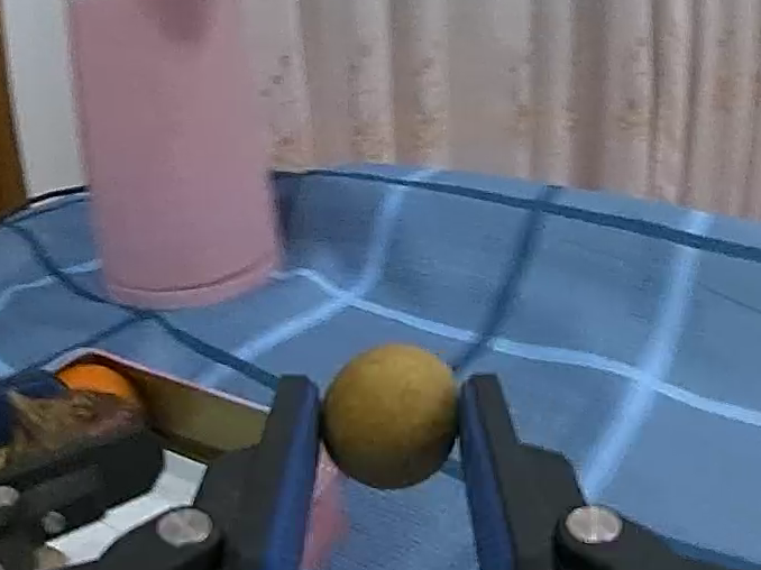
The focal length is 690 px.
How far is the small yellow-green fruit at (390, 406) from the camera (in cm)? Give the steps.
True span: about 2.6 cm
Edge pixels: (390, 345), (390, 488)
Apparent span = 488 - 345 = 143 px
Depth = focal length * true span / apparent span = 690 * 2.6 / 143 = 12.5 cm
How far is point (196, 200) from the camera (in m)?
0.44
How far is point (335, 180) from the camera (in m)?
0.53
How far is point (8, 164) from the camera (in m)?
1.05
